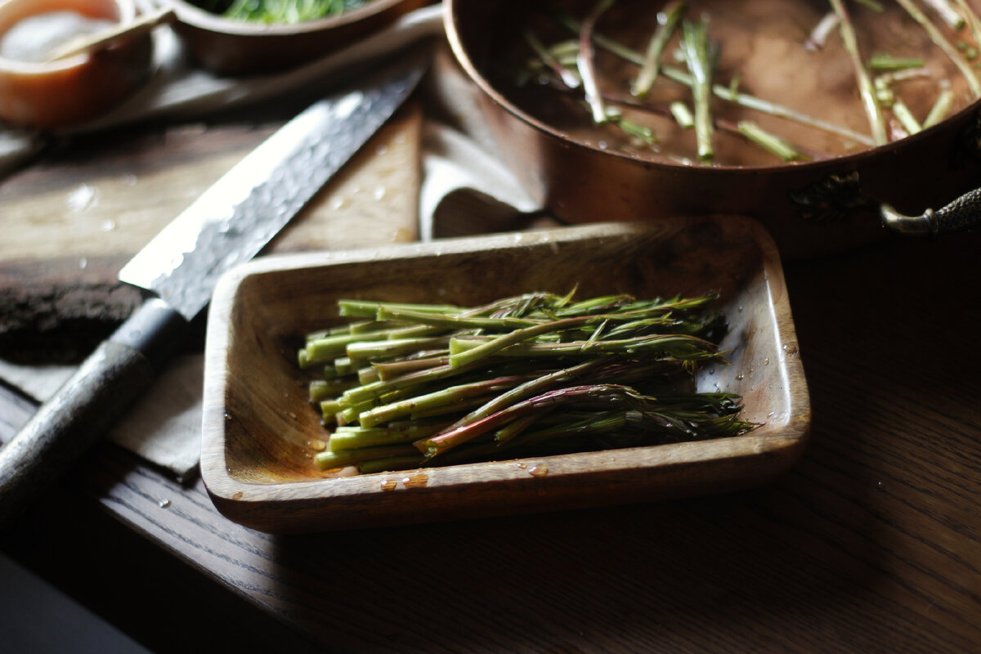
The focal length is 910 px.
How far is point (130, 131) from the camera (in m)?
0.52
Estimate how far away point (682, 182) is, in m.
0.37
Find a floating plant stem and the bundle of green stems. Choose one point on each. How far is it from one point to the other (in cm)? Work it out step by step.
Floating plant stem: pixel (721, 89), depth: about 46.2 cm
Bundle of green stems: pixel (514, 378), depth: about 35.9 cm
Difference across the image: about 17.8 cm
Depth difference = 46.2 - 35.9 = 10.3 cm
Total distance = sqrt(difference across the image^2 + depth difference^2) = sqrt(17.8^2 + 10.3^2) = 20.6 cm
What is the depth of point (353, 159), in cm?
48.2
